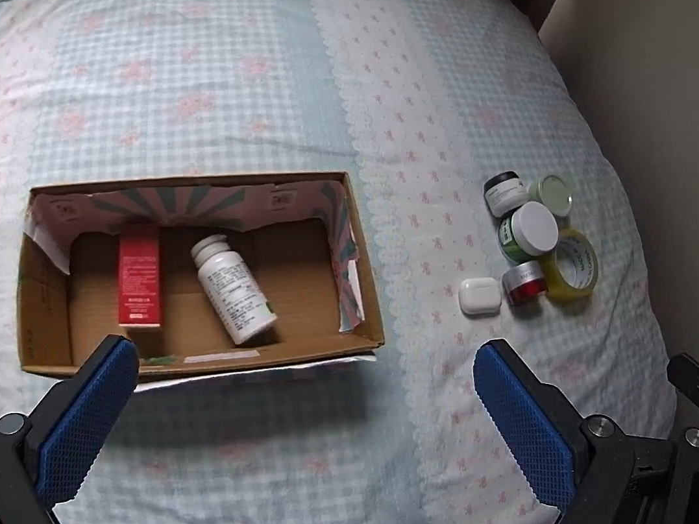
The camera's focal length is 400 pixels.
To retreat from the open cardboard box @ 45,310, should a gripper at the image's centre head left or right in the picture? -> right
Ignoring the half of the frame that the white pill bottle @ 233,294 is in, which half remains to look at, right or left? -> right
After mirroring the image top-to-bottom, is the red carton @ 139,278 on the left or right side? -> left
